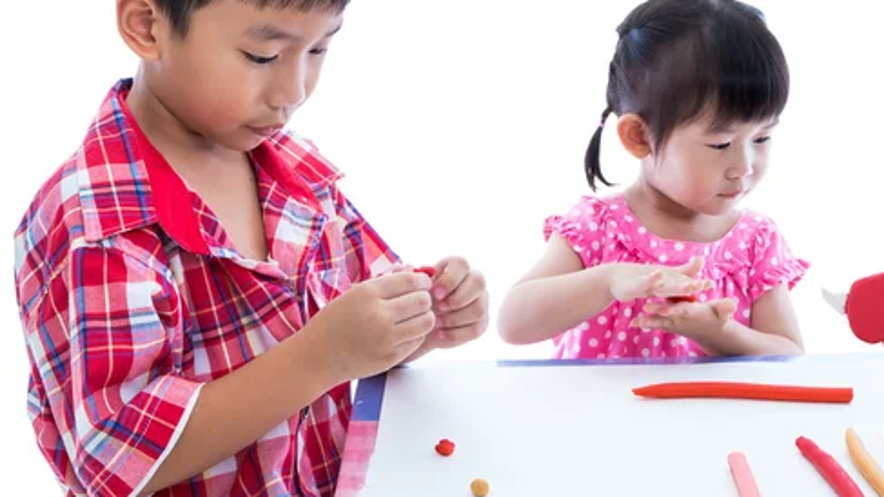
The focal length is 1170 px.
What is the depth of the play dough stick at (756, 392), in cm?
89.3
